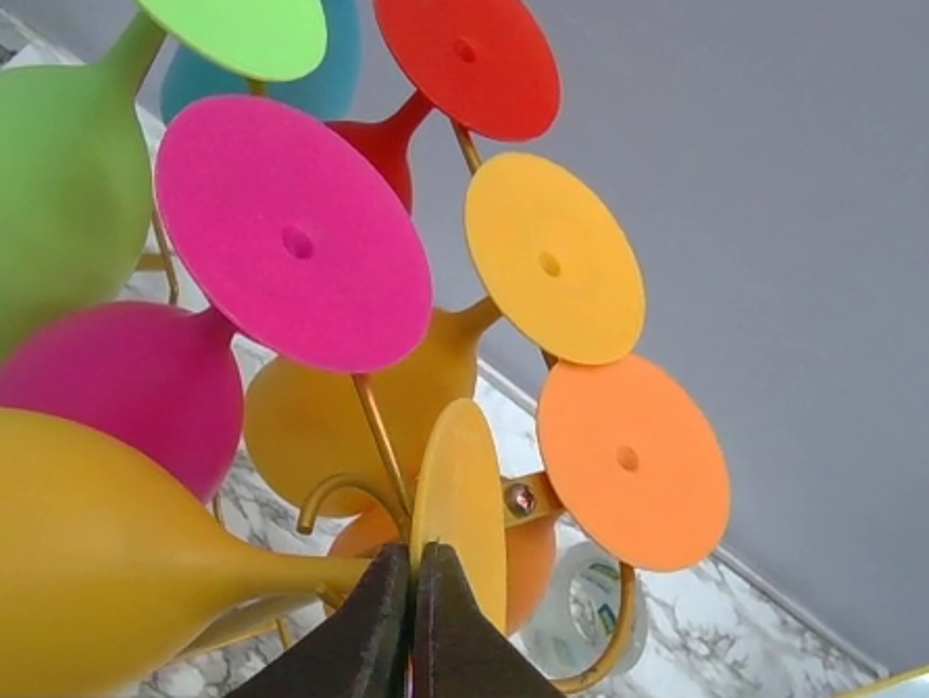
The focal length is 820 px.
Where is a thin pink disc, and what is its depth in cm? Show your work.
Position in the image: (294, 238)
Edge pixels: (176, 117), (410, 351)
Size in pixels = √((410 − 176)² + (351 − 117)²) = 331 px
Actual size ≈ 7.7 cm
Distance = focal length × actual size / size in pixels = 820 × 7.7 / 331 = 19.1 cm
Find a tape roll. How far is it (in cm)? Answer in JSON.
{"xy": [548, 640], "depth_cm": 63.5}
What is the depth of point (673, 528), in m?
0.252
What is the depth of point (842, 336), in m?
0.607
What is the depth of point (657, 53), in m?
0.477
